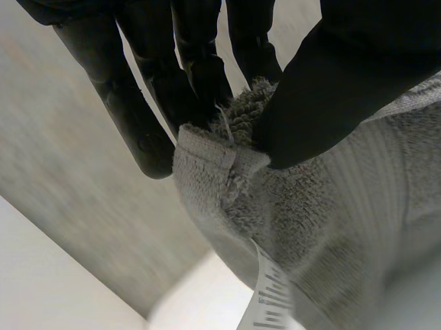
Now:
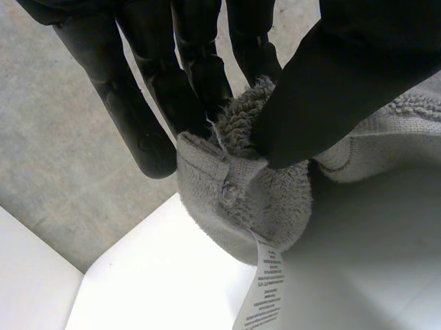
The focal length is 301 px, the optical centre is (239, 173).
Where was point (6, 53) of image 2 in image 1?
[80, 128]
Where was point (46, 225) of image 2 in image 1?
[110, 274]
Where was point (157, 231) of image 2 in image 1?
[213, 277]
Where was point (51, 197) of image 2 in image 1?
[115, 249]
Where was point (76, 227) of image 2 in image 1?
[136, 275]
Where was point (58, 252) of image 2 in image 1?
[122, 299]
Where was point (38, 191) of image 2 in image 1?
[104, 244]
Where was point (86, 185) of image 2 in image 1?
[145, 236]
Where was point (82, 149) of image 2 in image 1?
[141, 204]
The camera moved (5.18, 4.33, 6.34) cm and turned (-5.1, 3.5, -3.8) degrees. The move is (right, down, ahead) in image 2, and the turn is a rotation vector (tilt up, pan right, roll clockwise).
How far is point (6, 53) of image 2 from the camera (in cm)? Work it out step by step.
Match in image 1: (80, 128)
Lens distortion: small
With the camera's turn undone = (80, 128) rotated by (5.1, -3.5, 3.8) degrees = (57, 86)
Parallax in x = 57 − 6 = 51 px
Pixels from centre = 57 − 239 = -182 px
Depth = (focal length × move right − pixels from centre × move ahead) ÷ parallax = (301 × 5.18 − (-182) × 6.34) ÷ 51 = (1559.18 − (-1153.88)) ÷ 51 = 2713.06 ÷ 51 = 53.2 cm
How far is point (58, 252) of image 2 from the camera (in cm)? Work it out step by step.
Match in image 1: (122, 299)
Lens distortion: small
With the camera's turn undone = (122, 299) rotated by (5.1, -3.5, 3.8) degrees = (97, 263)
Parallax in x = 97 − 58 = 39 px
Pixels from centre = 97 − 239 = -142 px
Depth = (focal length × move right − pixels from centre × move ahead) ÷ parallax = (301 × 5.18 − (-142) × 6.34) ÷ 39 = (1559.18 − (-900.28)) ÷ 39 = 2459.46 ÷ 39 = 63.1 cm
